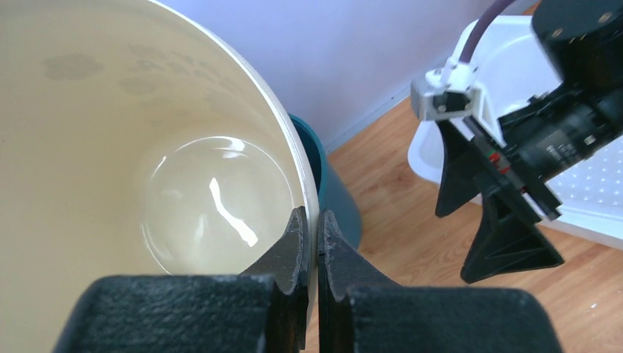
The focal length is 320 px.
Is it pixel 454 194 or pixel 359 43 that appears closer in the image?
pixel 454 194

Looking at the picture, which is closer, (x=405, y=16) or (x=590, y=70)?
(x=590, y=70)

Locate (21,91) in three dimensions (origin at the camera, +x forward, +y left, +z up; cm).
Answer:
(17.2, 16.2, 4.8)

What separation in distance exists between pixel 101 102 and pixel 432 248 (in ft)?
1.753

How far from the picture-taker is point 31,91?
0.175 m

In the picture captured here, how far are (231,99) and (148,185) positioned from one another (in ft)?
0.338

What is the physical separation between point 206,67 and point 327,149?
0.588 meters

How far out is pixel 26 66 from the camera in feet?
0.544

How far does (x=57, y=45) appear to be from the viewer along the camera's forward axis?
16.4cm

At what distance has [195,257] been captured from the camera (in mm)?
227

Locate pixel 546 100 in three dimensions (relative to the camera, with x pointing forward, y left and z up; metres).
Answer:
(0.247, -0.180, 0.062)

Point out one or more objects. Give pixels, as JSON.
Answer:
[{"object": "rim wall", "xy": [312, 198]}]

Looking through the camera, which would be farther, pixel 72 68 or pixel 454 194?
pixel 454 194

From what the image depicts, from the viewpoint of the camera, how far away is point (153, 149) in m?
0.227

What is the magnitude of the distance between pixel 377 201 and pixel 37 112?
553 mm

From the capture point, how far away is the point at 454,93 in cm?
22.5

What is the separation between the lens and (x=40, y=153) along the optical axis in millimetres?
191

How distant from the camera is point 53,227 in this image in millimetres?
200
